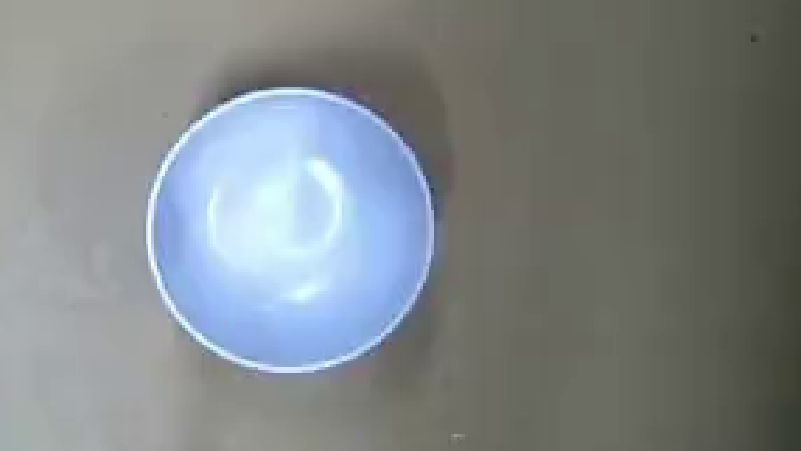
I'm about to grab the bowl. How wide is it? 13.9 cm.
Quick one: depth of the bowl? 55.4 cm.
